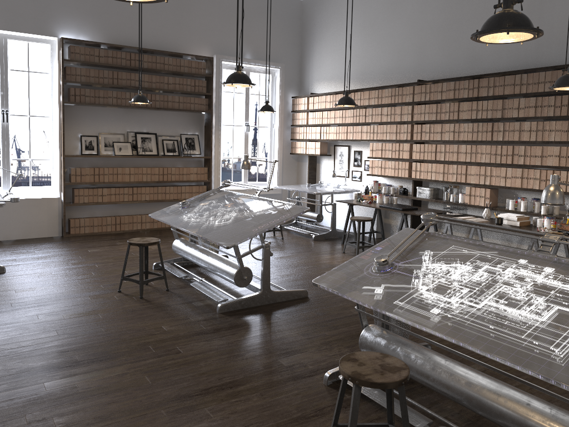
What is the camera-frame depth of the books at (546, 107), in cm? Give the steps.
Edge pixels: (546, 96), (543, 116)
Physical size across the line of sight ≈ 23.0 cm
Size in pixels = √((546 − 543)² + (116 − 96)²) = 20 px
Focal length ≈ 490 px
Depth = focal length × physical size ÷ size in pixels = 490 × 23.0 ÷ 20 = 563.5 cm
